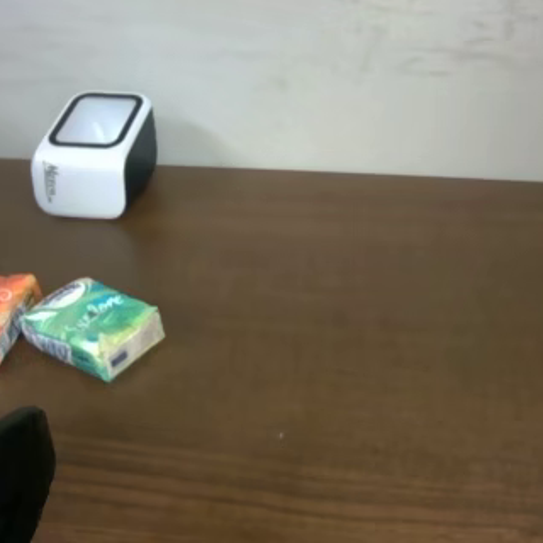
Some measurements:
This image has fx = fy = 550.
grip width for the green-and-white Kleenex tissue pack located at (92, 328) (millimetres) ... 55
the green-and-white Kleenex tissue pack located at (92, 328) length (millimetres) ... 78
